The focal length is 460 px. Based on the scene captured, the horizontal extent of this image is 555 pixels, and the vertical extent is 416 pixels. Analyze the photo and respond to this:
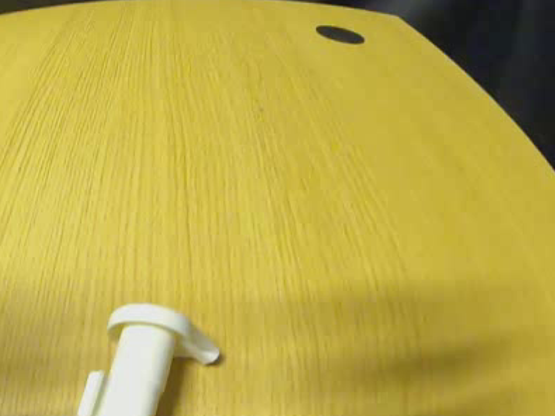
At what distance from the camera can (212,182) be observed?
268mm

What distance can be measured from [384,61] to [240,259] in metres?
0.338

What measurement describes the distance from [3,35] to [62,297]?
45.1 cm

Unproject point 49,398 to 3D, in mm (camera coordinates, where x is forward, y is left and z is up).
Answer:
(153, 91, -88)

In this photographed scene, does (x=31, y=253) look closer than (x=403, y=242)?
Yes

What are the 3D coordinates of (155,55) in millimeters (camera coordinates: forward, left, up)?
(403, 103, 169)

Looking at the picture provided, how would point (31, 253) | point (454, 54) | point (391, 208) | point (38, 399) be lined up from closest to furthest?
1. point (38, 399)
2. point (31, 253)
3. point (391, 208)
4. point (454, 54)

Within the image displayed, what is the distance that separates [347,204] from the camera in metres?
0.271

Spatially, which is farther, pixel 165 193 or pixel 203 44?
pixel 203 44

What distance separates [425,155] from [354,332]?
0.594ft

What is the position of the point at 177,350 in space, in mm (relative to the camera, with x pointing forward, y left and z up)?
(168, 38, -64)

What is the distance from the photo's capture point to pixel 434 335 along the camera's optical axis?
21.3 centimetres

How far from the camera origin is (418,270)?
0.242 m

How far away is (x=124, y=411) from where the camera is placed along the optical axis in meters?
0.131

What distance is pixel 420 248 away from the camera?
255mm

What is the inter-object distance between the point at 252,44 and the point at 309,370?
0.369m

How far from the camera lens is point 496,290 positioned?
9.59 inches

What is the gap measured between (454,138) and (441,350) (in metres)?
0.216

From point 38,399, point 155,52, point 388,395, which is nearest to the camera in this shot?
point 38,399

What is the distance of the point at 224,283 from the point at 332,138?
16.0cm

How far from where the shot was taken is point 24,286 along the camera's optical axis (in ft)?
0.632

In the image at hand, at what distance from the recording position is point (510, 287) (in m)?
0.247

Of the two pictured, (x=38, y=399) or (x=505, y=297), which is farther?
(x=505, y=297)
